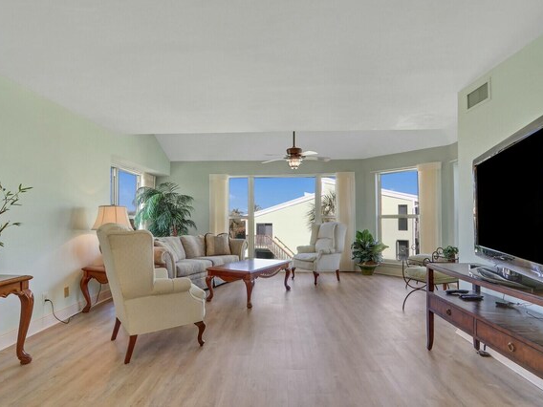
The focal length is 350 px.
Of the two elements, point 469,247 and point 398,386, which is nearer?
point 398,386

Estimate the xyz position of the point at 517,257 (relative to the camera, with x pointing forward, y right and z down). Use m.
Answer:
(2.08, 1.45, 0.32)

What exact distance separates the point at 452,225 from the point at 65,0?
20.1 ft

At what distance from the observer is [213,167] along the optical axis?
7435 mm

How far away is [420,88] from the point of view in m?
3.24

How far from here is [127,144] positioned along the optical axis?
540 centimetres

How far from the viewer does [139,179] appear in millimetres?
6620

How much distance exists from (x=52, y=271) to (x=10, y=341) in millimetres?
786

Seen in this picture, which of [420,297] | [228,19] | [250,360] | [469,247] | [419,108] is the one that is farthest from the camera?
[420,297]

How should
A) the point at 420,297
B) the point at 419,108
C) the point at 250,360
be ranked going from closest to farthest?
1. the point at 250,360
2. the point at 419,108
3. the point at 420,297

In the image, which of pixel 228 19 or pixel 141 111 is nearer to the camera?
pixel 228 19

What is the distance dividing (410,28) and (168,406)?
275cm

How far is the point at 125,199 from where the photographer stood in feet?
19.5

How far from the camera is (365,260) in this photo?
6.67m

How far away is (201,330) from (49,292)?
1789 millimetres

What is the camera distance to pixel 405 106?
12.3 ft

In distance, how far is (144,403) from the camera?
205 centimetres

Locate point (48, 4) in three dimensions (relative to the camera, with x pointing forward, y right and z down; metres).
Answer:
(1.92, -1.26, -1.13)

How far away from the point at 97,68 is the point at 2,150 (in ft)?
3.77

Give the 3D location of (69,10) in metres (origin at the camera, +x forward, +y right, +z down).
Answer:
(1.98, -1.18, -1.12)

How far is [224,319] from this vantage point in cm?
377

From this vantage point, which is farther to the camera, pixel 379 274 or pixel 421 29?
pixel 379 274

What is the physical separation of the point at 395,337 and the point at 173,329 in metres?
2.13
